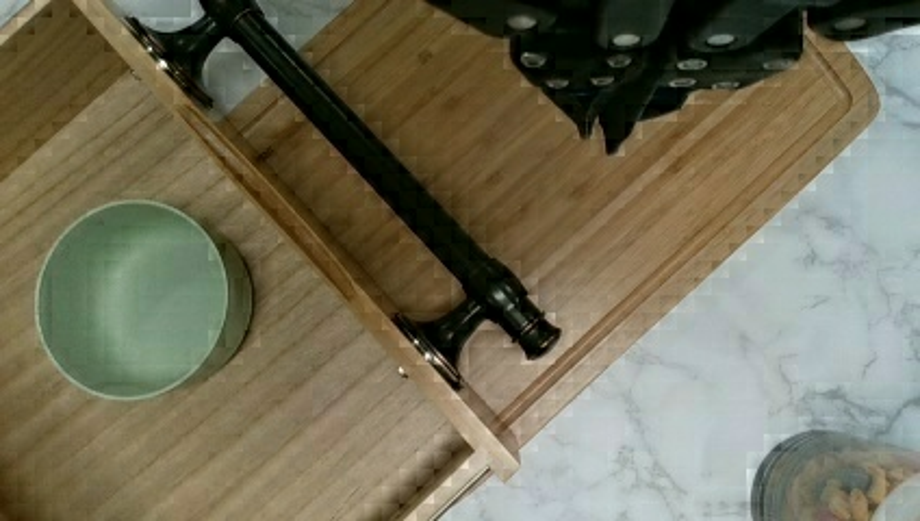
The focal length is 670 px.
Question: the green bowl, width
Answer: 11.5 cm

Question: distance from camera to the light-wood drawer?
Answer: 41.6 cm

